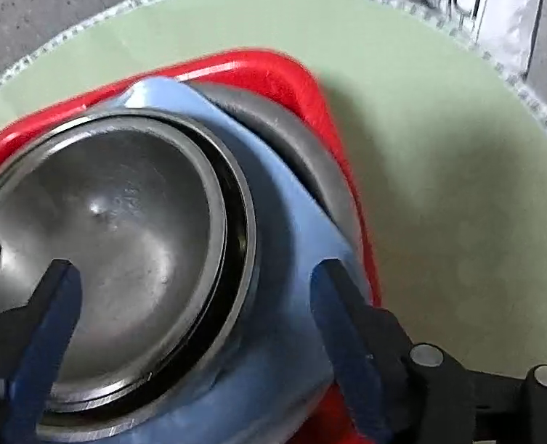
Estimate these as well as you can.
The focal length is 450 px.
[request] Need the closer of the table near x=456, y=182 and pixel x=42, y=34 to the camera.
[reply] That's the table near x=456, y=182.
[request] Is pixel x=450, y=154 at less than 61 cm from the camera?
[reply] yes
[request] Work out how far pixel x=365, y=204 is from the camera's viewpoint.
[reply] Looks like 26.3 cm.
